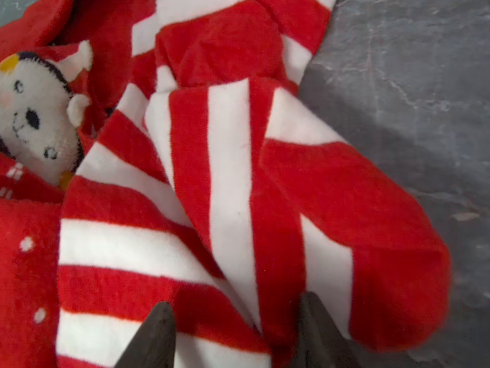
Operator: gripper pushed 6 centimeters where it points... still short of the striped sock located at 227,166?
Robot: No
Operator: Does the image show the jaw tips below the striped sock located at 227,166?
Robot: Yes
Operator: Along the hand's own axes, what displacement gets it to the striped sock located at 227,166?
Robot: Left by 0.2 centimeters, up by 3.6 centimeters, forward by 2.8 centimeters
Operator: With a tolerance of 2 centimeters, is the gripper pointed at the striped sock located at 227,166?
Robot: No
